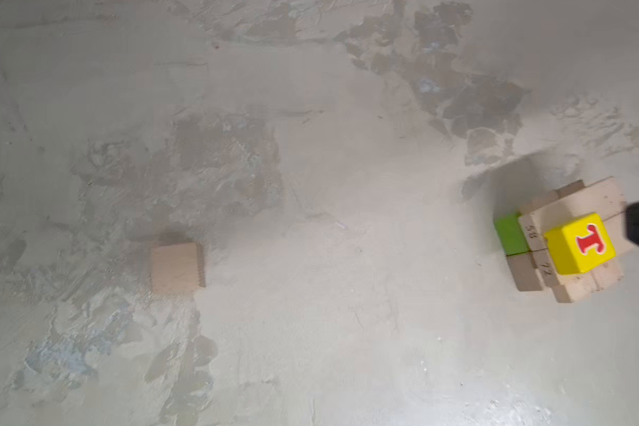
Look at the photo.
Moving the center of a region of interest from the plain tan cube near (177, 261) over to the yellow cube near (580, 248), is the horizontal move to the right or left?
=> right
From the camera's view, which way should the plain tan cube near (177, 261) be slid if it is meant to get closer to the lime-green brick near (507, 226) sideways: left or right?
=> right
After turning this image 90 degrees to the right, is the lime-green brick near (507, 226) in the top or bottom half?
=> bottom
